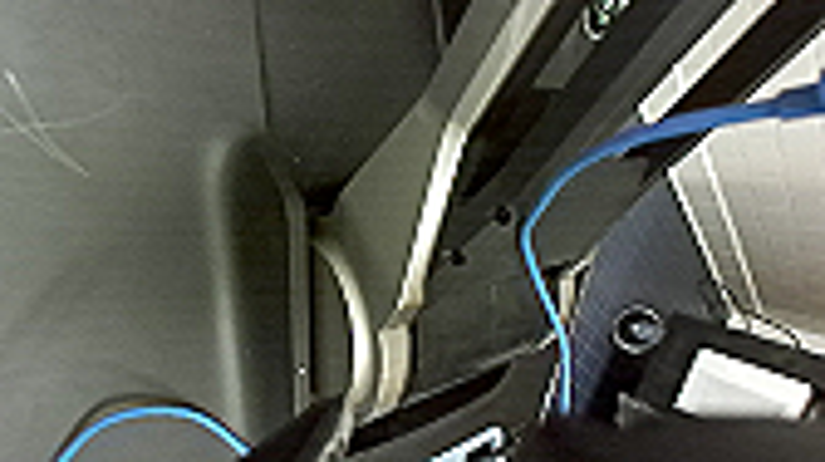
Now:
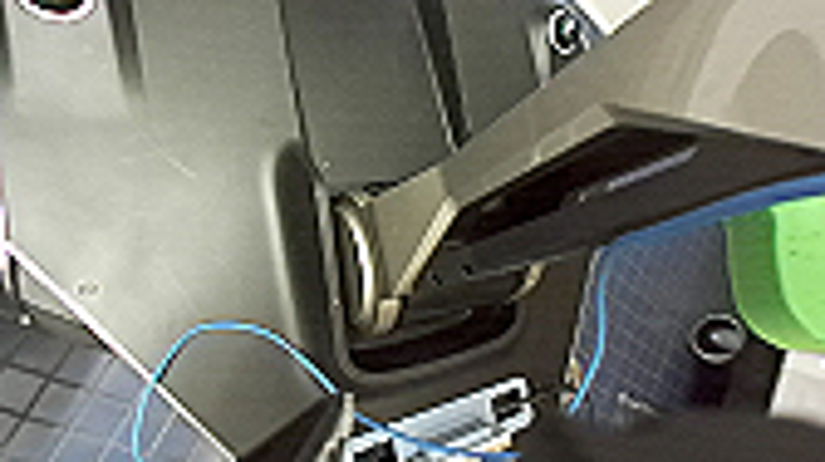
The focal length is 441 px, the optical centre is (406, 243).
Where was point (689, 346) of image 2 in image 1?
[611, 336]
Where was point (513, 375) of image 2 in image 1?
[490, 425]
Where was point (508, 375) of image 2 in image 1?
[486, 425]
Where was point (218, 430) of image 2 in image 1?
out of view
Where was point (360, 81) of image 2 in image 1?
[350, 38]
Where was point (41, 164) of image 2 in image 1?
out of view
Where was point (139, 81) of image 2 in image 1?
out of view
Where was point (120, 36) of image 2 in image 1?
out of view
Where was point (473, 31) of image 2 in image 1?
out of view
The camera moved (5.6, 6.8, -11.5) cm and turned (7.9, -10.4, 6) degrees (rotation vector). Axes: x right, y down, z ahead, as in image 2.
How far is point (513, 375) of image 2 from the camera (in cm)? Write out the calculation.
Same point in image 1: (490, 425)
Lens distortion: small
With the camera's turn undone = (490, 425) rotated by (-7.9, 10.4, -6) degrees = (612, 499)
Disparity in y = 499 - 375 = 124 px
Pixels from centre = 499 - 243 = 256 px
Depth = (focal length × move down - pixels from centre × move ahead) / disparity = (441 × 6.8 - 256 × (-11.5)) / 124 = (2998.8 - (-2944)) / 124 = 5942.8 / 124 = 47.9 cm
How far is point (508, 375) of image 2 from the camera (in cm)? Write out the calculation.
Same point in image 1: (486, 425)
Lens distortion: small
With the camera's turn undone = (486, 425) rotated by (-7.9, 10.4, -6) degrees = (607, 499)
Disparity in y = 499 - 375 = 124 px
Pixels from centre = 499 - 243 = 256 px
Depth = (focal length × move down - pixels from centre × move ahead) / disparity = (441 × 6.8 - 256 × (-11.5)) / 124 = (2998.8 - (-2944)) / 124 = 5942.8 / 124 = 47.9 cm
